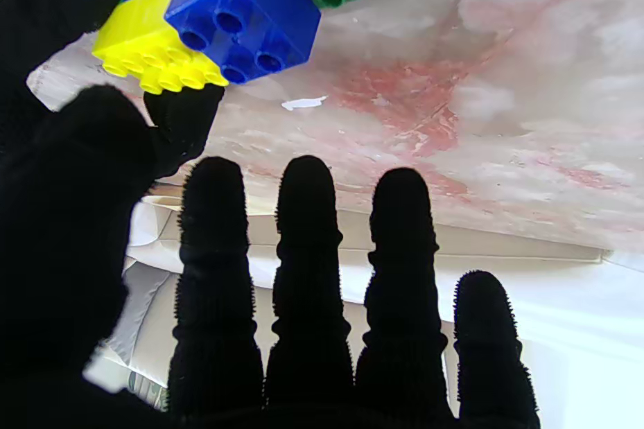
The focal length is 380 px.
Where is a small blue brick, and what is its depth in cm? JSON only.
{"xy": [242, 10], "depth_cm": 9.8}
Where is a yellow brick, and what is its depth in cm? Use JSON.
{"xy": [141, 50], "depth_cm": 13.7}
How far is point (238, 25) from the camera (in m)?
0.102
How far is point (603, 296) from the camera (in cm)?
40.7
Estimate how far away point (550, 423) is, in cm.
39.8
